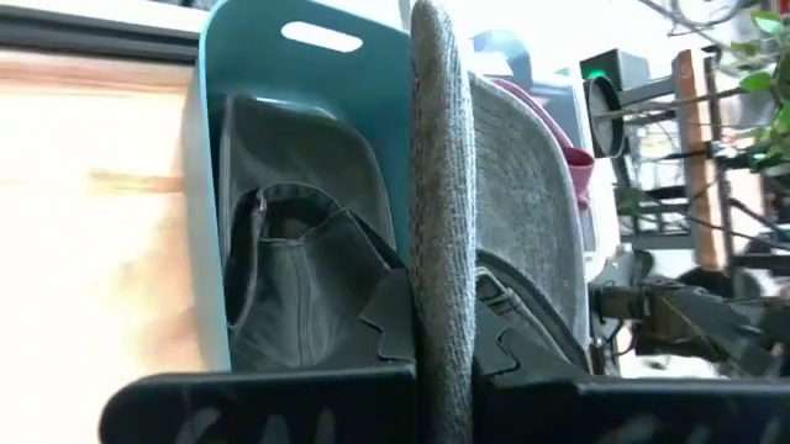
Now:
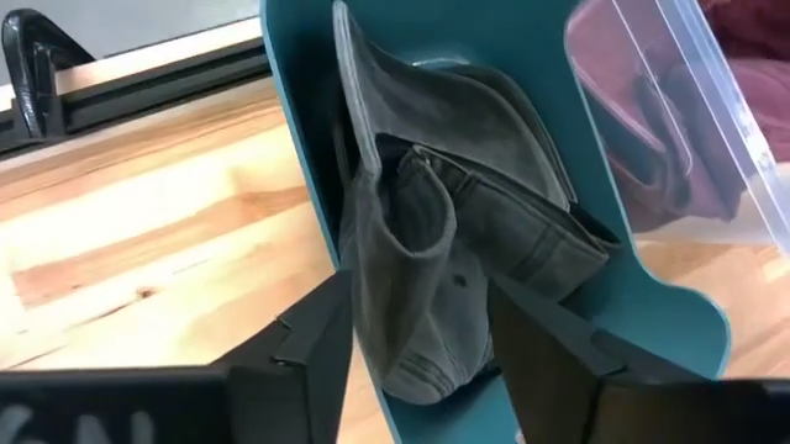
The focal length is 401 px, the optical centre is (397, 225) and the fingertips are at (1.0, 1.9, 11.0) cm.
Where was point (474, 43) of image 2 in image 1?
[341, 101]
